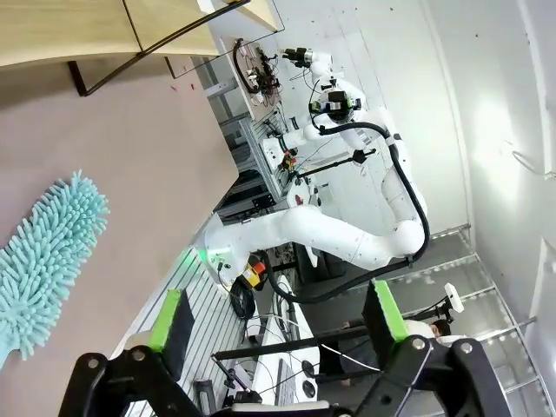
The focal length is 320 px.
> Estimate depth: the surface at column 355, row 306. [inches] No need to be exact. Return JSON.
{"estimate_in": 139}
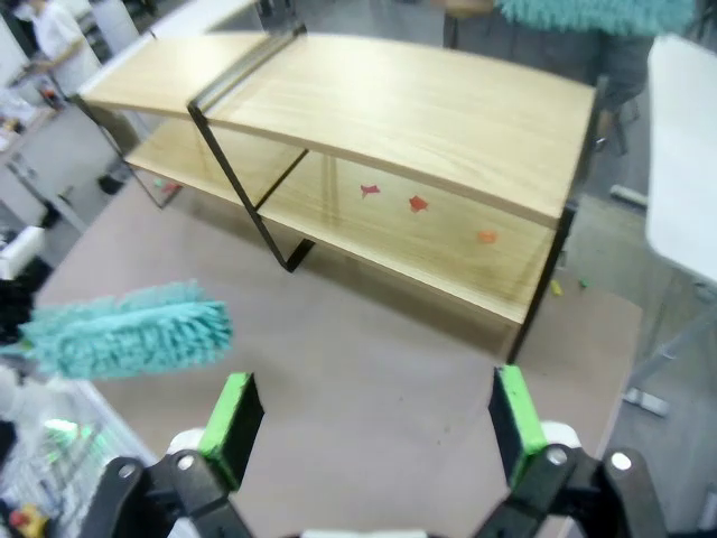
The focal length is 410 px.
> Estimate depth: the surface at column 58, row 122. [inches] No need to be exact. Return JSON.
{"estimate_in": 143}
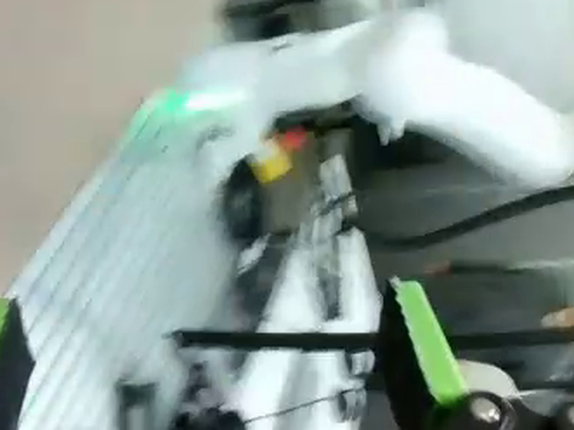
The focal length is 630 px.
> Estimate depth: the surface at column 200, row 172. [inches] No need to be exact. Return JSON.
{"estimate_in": 40}
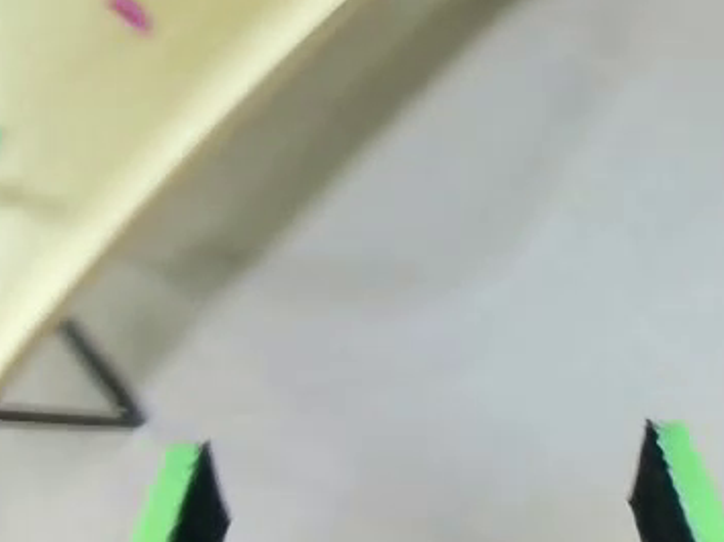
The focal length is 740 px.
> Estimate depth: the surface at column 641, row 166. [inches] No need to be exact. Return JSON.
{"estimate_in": 16}
